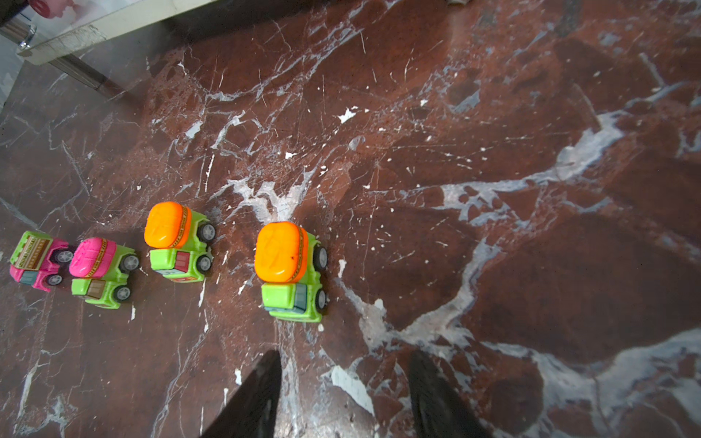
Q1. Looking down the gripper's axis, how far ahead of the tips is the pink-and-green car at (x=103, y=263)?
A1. 9.9 cm

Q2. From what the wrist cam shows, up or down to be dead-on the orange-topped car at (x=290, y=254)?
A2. Up

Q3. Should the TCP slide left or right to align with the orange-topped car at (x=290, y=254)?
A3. Left

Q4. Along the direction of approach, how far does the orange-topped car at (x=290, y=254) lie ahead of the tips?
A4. 4.1 cm

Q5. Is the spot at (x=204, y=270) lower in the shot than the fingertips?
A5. No

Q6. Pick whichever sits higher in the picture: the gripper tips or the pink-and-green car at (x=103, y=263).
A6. The pink-and-green car at (x=103, y=263)

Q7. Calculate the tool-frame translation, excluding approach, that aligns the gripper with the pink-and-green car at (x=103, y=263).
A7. Left by 18.4 cm, then down by 2.8 cm

